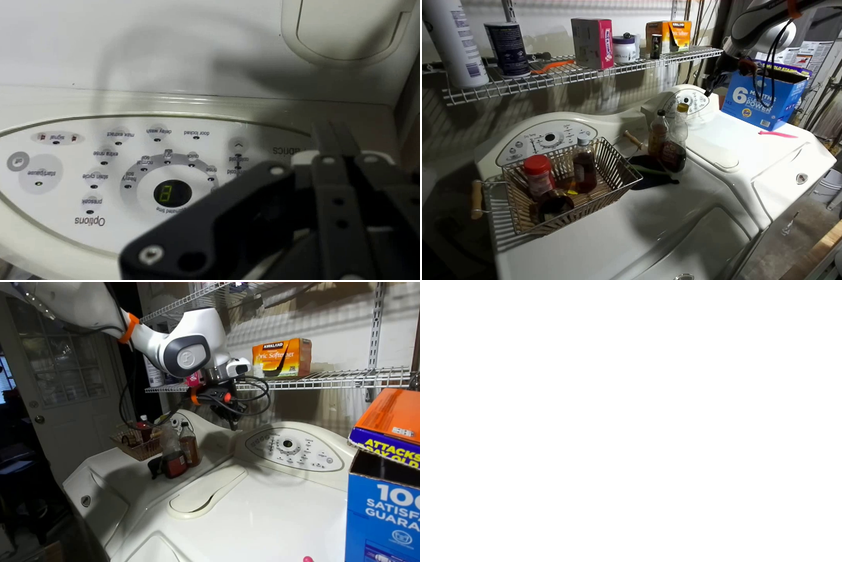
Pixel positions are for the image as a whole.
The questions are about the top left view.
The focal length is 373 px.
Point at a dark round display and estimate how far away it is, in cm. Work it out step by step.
Position in the image: (172, 193)
Edges: (153, 193), (192, 193)
Size in the image = 192 - 153 = 39 px
Actual size: about 3.5 cm
Depth = focal length * actual size / size in the image = 373 * 3.5 / 39 = 33.5 cm
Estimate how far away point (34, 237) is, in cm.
32.0
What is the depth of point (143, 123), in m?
0.374
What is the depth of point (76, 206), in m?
0.332
